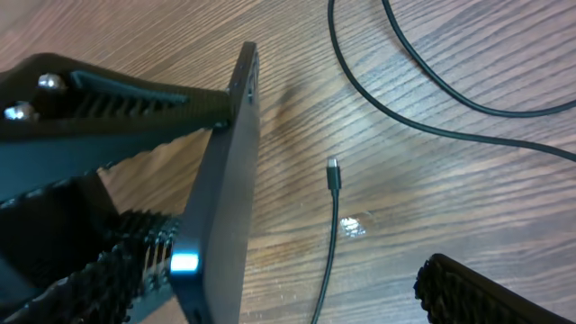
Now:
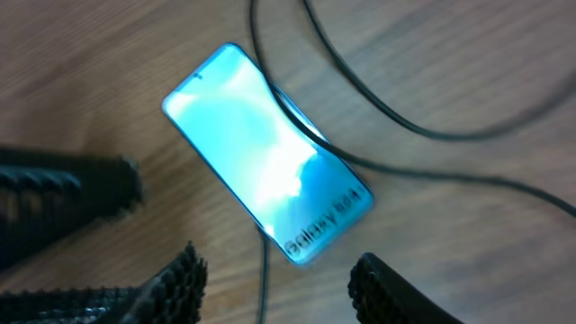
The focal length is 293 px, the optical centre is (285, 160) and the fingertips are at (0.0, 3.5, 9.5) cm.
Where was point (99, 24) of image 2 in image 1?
[210, 20]
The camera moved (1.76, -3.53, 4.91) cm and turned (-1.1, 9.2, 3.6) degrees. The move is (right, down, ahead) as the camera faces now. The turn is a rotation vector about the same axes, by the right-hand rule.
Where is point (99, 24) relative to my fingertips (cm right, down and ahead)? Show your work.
Match in image 1: (210, 20)
Lens distortion: small
Without the rotation = (210, 20) rotated by (1.1, -9.2, -3.6) degrees = (147, 11)
Shift in x = 147 − 99 = 48 px
Pixels from centre = 147 − 285 = -138 px
Depth = (focal length × move right − pixels from centre × move ahead) / shift = (293 × 1.76 − (-138) × 4.91) / 48 = (515.68 − (-677.58)) / 48 = 1193.26 / 48 = 24.9 cm
Right of the camera ≈ -16.0 cm
Down from the camera ≈ -11.7 cm
Offset = (right, down, depth) − fingertips = (-16.0, -11.7, 24.9) − (0.0, 3.5, 9.5) = (-16.0, -15.2, 15.4) cm
If I closed now, would that point be between the fingertips? no
